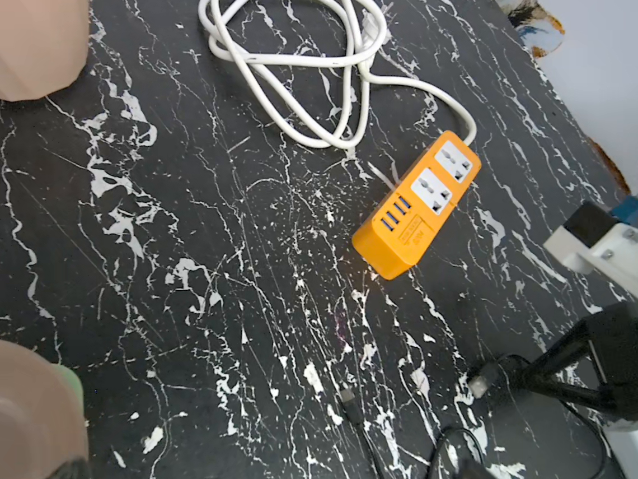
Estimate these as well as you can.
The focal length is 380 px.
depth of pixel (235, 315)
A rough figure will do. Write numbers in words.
twenty-six centimetres

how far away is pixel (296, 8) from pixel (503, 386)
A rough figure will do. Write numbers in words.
forty-one centimetres

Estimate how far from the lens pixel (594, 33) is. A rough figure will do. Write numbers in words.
fifty-nine centimetres

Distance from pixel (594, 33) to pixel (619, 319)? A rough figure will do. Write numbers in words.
forty-eight centimetres

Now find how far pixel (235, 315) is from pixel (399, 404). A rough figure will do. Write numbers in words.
fourteen centimetres

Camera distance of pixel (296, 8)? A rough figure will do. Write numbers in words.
forty-three centimetres

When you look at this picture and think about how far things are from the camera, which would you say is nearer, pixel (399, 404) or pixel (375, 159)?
pixel (399, 404)

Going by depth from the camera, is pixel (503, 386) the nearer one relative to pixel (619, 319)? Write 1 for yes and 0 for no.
0

